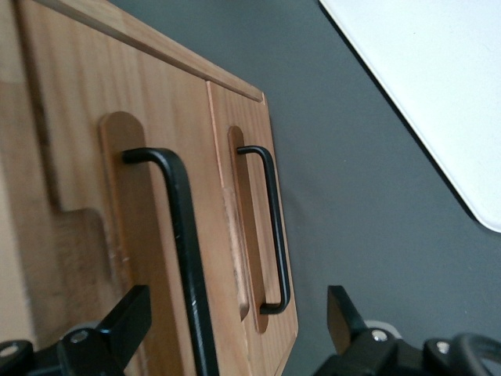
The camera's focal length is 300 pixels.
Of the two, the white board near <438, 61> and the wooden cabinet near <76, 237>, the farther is the white board.
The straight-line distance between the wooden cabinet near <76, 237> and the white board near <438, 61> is 387 mm.
